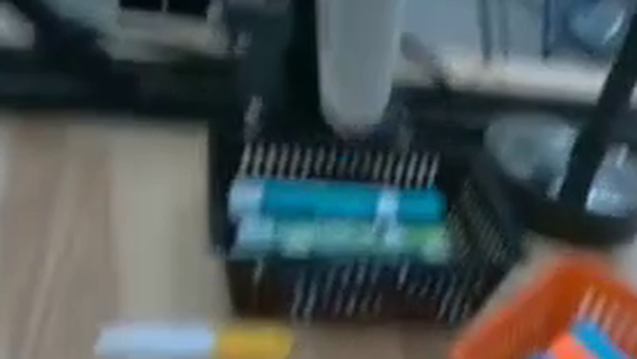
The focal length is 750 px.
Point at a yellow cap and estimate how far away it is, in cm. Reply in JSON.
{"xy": [249, 346], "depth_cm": 35.1}
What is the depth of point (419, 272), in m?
0.365
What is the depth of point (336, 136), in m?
0.444
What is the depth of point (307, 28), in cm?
47.9
